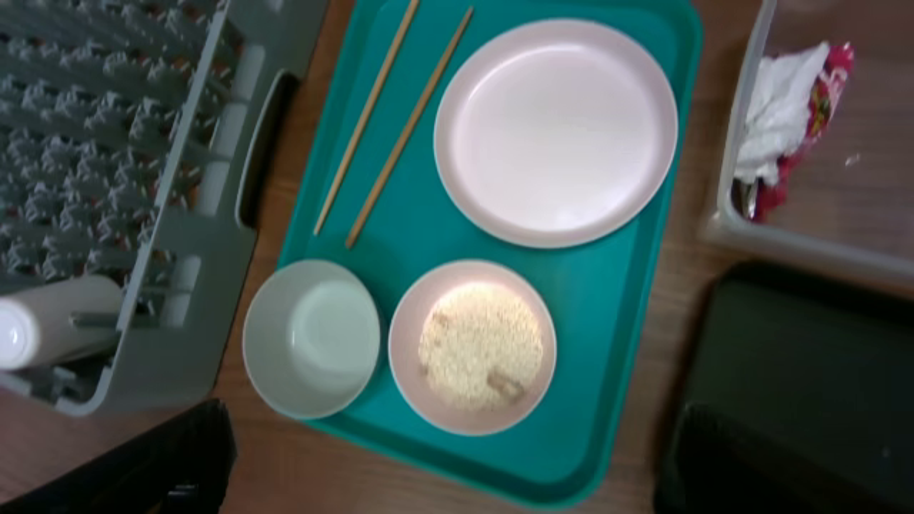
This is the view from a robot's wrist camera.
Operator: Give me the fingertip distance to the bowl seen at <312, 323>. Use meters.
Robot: ~0.334 metres
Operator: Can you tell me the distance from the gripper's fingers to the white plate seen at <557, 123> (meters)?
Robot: ~0.325 metres
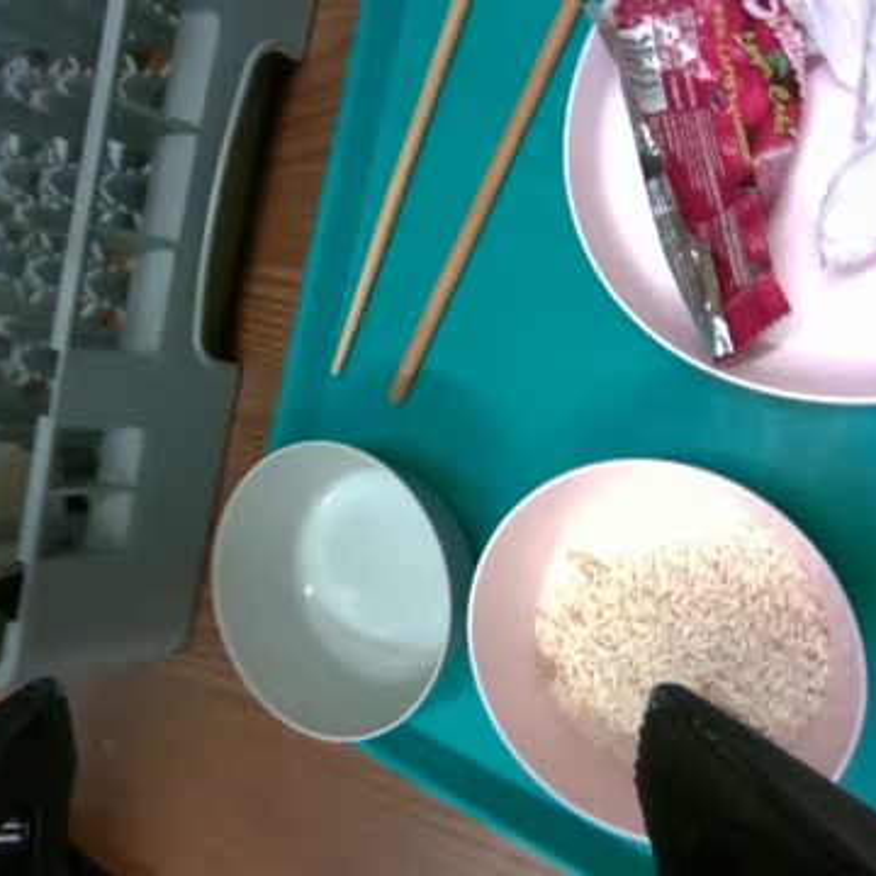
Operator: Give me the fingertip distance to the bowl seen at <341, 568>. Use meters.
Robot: ~0.271 metres
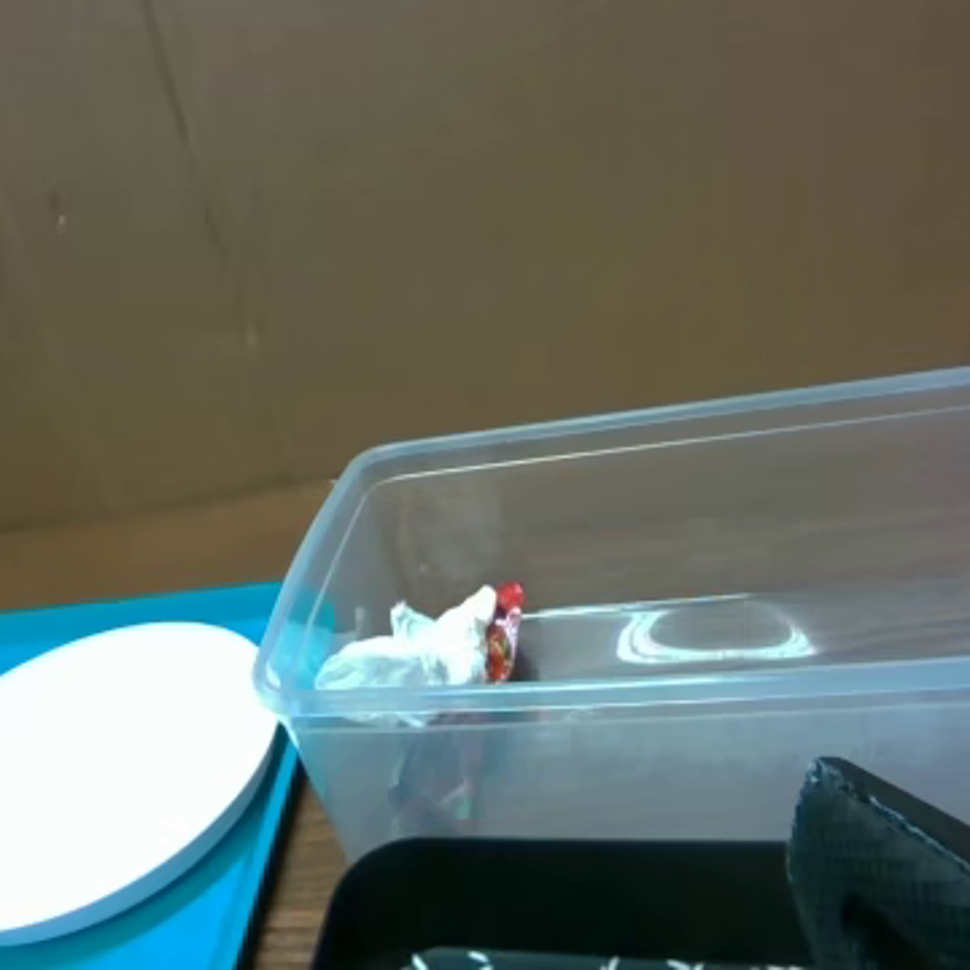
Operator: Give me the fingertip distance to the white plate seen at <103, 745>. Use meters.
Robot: ~0.356 metres
